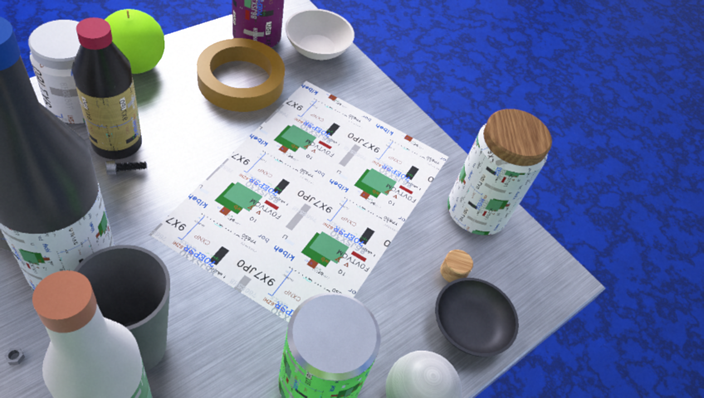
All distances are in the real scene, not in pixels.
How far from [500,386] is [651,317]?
0.533 meters

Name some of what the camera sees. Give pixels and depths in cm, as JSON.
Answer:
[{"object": "bottle", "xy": [106, 91], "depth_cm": 60.5}, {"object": "cup", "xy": [132, 294], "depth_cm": 54.2}, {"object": "bolt", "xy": [122, 167], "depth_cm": 66.7}]

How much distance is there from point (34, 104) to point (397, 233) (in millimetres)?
397

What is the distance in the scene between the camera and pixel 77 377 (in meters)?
0.380

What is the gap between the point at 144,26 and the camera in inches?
28.40

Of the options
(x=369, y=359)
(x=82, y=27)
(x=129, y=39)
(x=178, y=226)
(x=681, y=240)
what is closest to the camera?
(x=369, y=359)

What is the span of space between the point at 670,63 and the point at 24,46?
240.8 cm

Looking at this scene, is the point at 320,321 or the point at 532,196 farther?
the point at 532,196

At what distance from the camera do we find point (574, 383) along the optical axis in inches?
62.97

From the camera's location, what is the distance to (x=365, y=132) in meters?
0.769

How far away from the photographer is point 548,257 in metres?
0.698

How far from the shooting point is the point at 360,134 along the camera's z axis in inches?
30.12

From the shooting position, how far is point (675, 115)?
2323mm

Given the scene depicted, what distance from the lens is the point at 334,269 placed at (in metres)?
0.644

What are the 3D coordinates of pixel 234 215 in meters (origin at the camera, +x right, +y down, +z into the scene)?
(-0.126, 0.017, 0.665)

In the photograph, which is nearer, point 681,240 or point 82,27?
point 82,27

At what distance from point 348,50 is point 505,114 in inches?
12.05

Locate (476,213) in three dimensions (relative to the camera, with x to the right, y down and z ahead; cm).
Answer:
(13.5, 1.6, 66.8)
